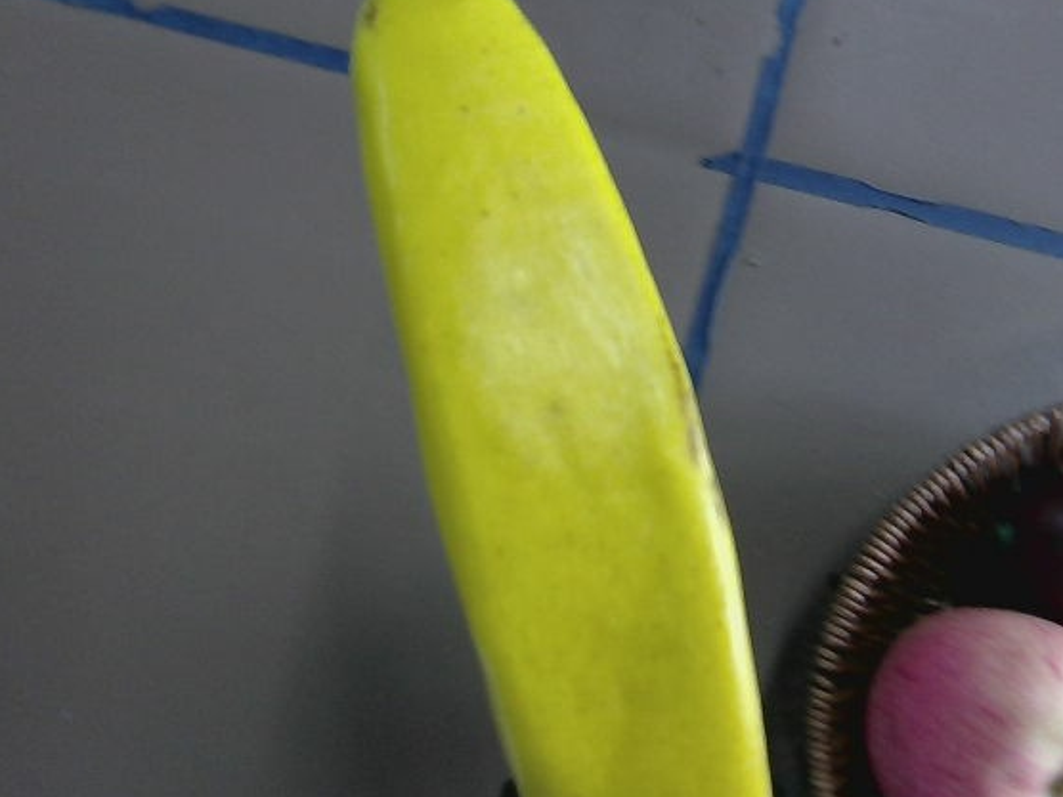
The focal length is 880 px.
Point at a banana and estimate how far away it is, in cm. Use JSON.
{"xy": [576, 499], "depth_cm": 12.1}
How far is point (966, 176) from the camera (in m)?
0.35
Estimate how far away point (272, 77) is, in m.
0.38
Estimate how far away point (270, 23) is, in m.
0.38
